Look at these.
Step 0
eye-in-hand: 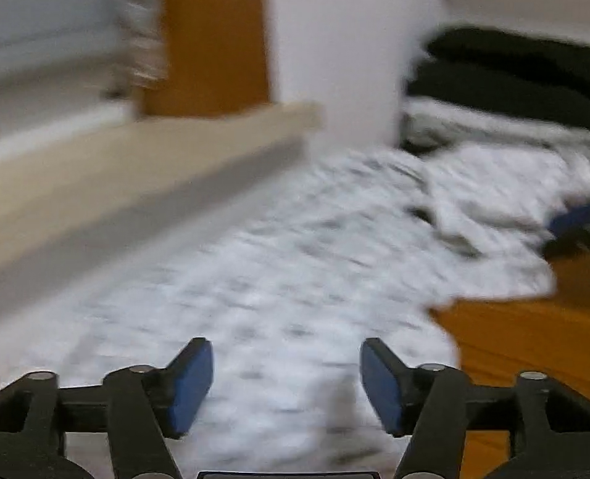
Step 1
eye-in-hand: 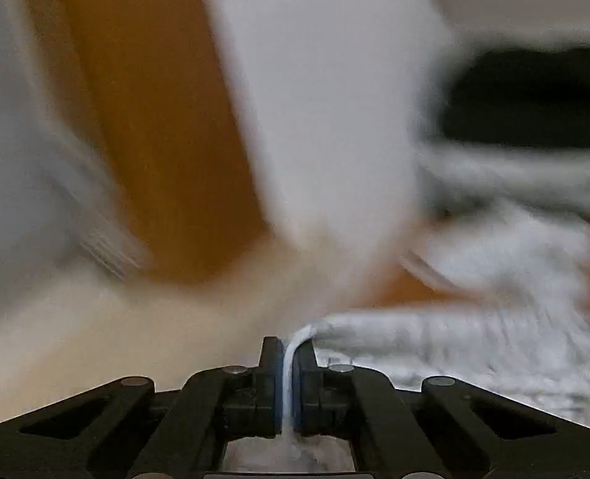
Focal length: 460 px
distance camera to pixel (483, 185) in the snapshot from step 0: 14.6 inches
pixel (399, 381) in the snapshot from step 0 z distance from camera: 4.4 inches
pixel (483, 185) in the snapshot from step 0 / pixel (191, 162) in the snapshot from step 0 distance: 9.5 inches
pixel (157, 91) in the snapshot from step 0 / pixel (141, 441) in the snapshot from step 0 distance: 14.3 inches
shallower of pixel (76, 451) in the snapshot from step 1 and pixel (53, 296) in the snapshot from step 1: pixel (76, 451) in the snapshot from step 1
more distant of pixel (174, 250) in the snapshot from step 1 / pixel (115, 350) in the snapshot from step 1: pixel (174, 250) in the snapshot from step 1
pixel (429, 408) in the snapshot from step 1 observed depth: 3.4 inches
